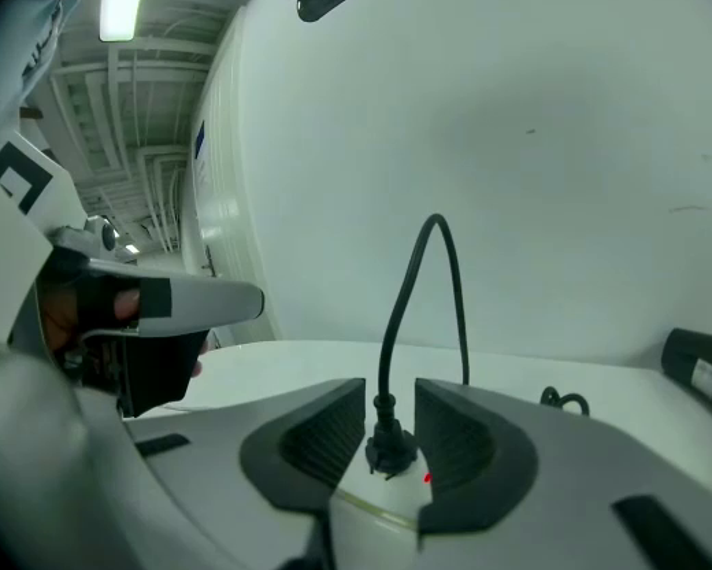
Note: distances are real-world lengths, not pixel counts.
**How far apart, point to point, are the spot at pixel 364,180 and the spot at pixel 489,251?**
18.1 cm

**Distance of the spot at pixel 557,184 relative to the spot at pixel 478,352?**
20.2 cm

**Judging from the image, how far is the spot at pixel 378,137 from the spot at pixel 414,88?**
7.3 cm

**What's the distance to the spot at pixel 557,184 from the camera position?**
11.6 cm

**I need to know which is nearer the camera, the spot at pixel 364,180 or the spot at pixel 478,352.**
The spot at pixel 478,352

**what depth is the spot at pixel 568,159 at**
10.2 cm

**Please tell me the depth of the spot at pixel 378,137 as seen from the camera.**
22.4 cm

**At what distance from the camera does the spot at pixel 414,88 appear?**
17.3 cm

